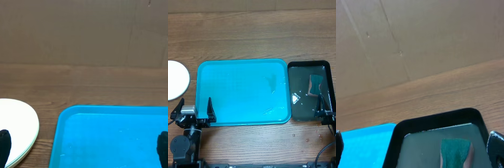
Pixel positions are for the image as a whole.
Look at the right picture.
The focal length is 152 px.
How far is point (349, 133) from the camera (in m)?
0.442
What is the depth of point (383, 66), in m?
0.651
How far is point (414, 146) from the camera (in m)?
0.326
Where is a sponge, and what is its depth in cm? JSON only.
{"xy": [455, 150], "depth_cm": 25.5}
